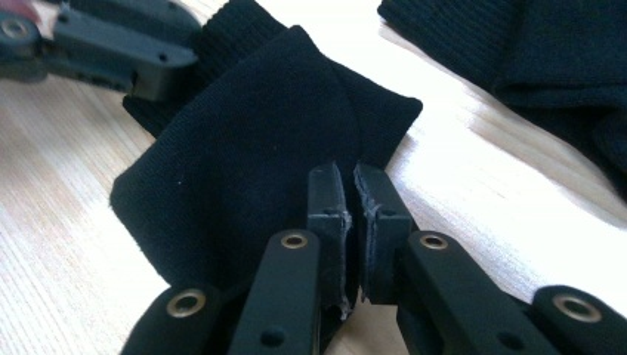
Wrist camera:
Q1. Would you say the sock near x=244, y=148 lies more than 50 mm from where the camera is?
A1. yep

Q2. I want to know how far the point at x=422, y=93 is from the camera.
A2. About 12.6 cm.

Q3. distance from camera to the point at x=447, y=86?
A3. Approximately 12.5 cm.

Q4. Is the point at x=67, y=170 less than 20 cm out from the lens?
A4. yep

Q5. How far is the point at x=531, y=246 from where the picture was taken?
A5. About 10.3 cm from the camera.

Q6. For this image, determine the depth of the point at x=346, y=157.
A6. Approximately 10.2 cm.

